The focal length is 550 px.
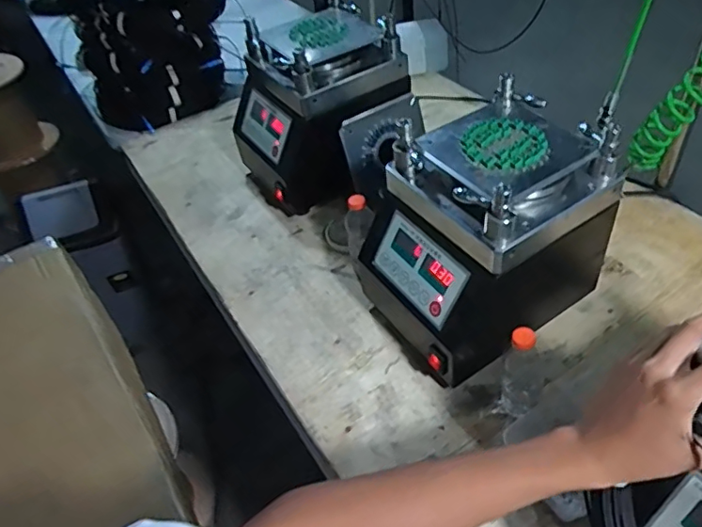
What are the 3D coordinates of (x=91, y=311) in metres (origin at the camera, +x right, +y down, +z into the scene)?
(-0.509, 0.096, 1.130)

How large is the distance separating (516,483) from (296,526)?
172 mm

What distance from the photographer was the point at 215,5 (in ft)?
4.547

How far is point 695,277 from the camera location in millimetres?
824

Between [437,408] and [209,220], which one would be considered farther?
[209,220]

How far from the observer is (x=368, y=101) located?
3.178 feet

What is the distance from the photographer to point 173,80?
4.551 feet

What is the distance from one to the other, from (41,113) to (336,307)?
2.133 m

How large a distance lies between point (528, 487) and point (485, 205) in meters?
0.290

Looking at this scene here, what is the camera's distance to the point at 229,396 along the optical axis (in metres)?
1.488

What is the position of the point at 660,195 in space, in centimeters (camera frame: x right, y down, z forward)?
(55.9, -12.3, 94.7)

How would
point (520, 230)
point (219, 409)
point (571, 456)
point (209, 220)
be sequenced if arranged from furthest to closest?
point (219, 409), point (209, 220), point (520, 230), point (571, 456)

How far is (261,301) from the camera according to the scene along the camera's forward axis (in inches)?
35.95

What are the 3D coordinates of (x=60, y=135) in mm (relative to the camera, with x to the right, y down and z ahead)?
(-1301, -578, 2589)

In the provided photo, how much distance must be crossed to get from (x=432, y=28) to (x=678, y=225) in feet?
2.672

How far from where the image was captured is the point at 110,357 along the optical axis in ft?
3.577

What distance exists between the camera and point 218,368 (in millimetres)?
1574

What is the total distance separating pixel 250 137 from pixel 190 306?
1.039 m

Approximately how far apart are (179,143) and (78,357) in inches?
20.46

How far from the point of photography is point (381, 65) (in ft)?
3.121

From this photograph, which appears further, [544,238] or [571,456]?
[544,238]

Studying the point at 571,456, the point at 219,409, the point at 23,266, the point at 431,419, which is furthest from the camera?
the point at 219,409

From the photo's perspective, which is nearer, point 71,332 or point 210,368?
point 71,332
